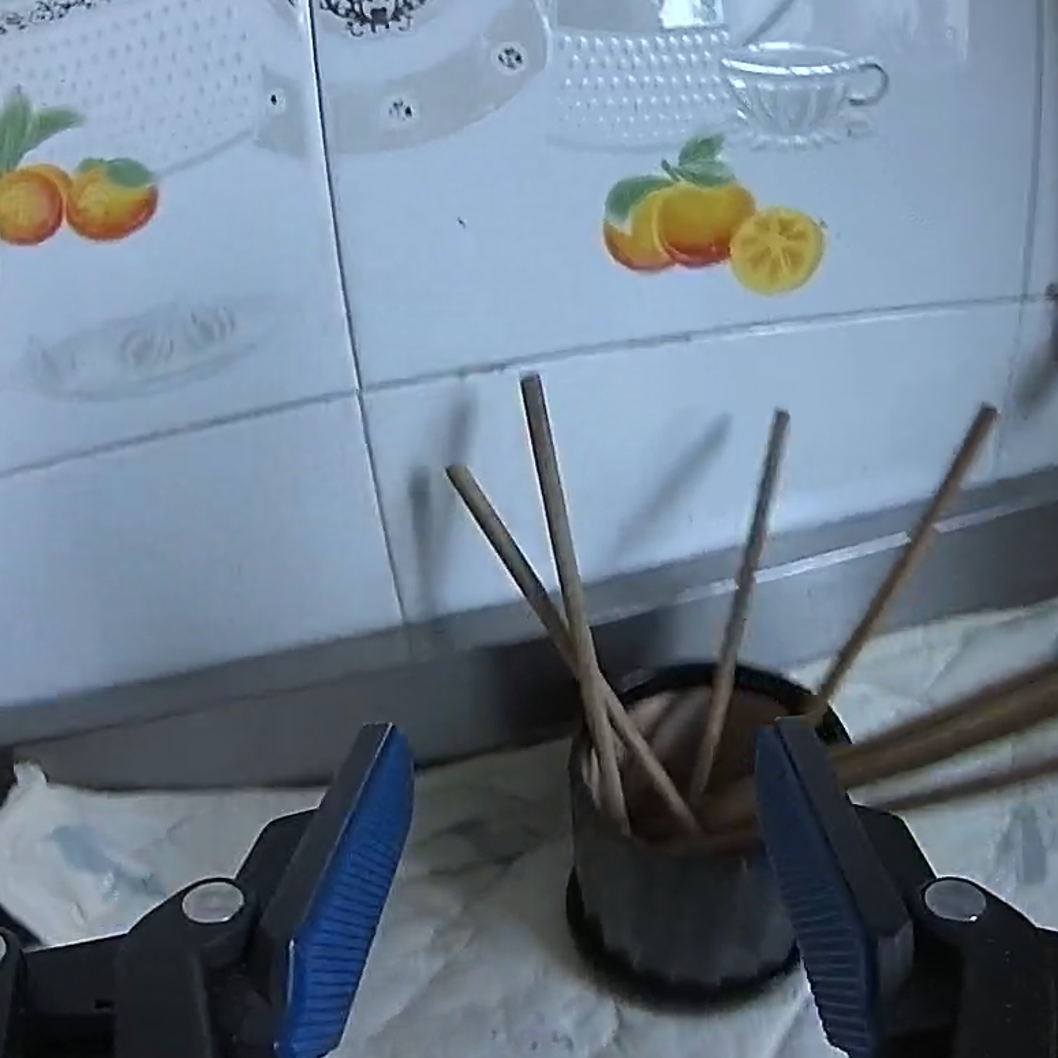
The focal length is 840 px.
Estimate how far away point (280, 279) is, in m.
0.28
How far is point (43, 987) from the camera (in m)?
0.06
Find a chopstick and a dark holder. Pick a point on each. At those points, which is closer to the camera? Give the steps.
Chopstick: at (774, 448), depth ≈ 35.3 cm
Dark holder: at (668, 922), depth ≈ 28.4 cm
Comparison: 28.4 < 35.3
Closer: dark holder
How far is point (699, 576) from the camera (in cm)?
38.6
